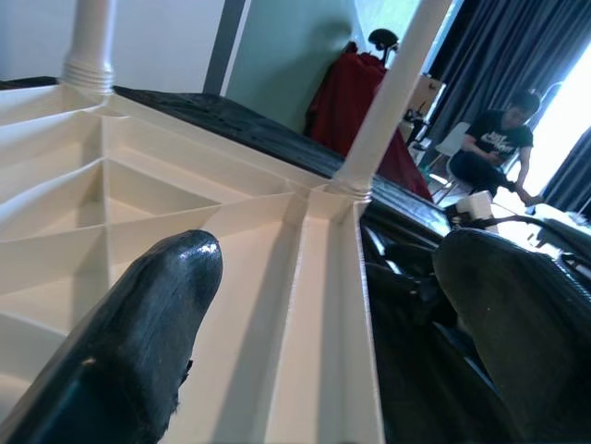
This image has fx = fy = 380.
Determine whether point (477, 320) is positioned farther from the camera than point (487, 223).
(1) No
(2) Yes
1
Taking point (158, 280) as the closer one, how much farther is point (199, 178)?
(1) 0.14m
(2) 0.28m
2
I wonder if point (39, 200) is further away from the camera than point (343, 235).
(1) Yes
(2) No
2
From this vantage point, how far off is point (161, 314)?
(1) 0.02m
(2) 0.01m
(3) 0.03m
(4) 0.07m
4
I want to know how far point (487, 223) is from point (477, 320).
(1) 0.22m
(2) 0.47m
1
What distance separates point (199, 178) from point (158, 280)?
(1) 0.99m
(2) 0.30m
(3) 0.66m
(4) 0.44m
2
